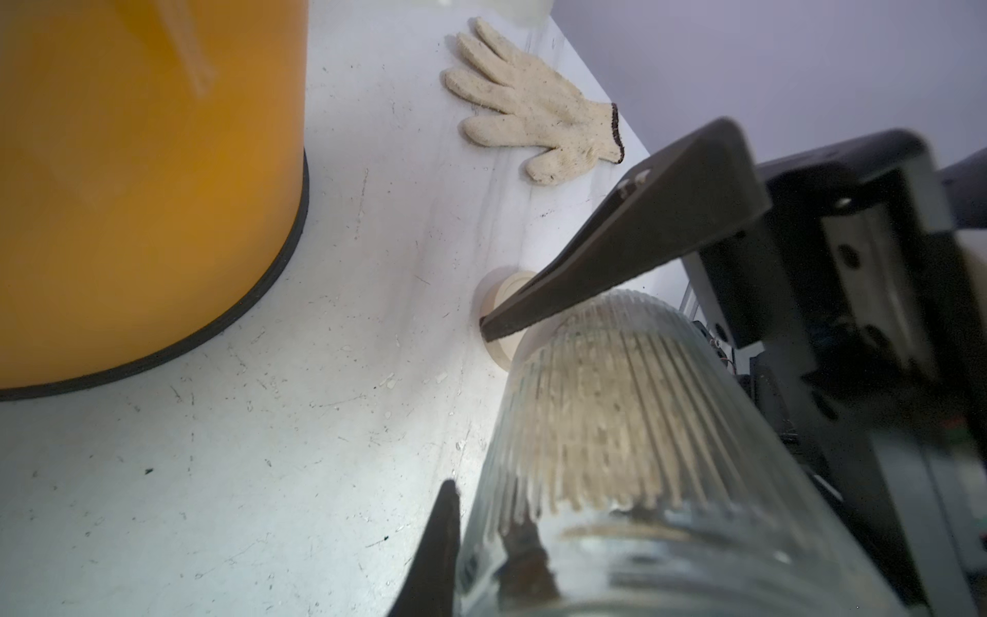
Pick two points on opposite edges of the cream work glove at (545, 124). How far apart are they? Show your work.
Physical size: about 17.8 cm
Edge pixels: (455, 66), (600, 160)
Apparent size = sqrt((600 - 455)^2 + (160 - 66)^2) = 173 px
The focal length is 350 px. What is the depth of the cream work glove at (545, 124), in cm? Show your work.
Depth = focal length * physical size / apparent size = 350 * 17.8 / 173 = 36.0 cm
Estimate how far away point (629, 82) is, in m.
0.466
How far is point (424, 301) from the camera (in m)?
0.257
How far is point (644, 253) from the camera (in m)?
0.085
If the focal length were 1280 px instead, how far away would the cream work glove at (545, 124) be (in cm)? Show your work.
Depth = focal length * physical size / apparent size = 1280 * 17.8 / 173 = 131.7 cm
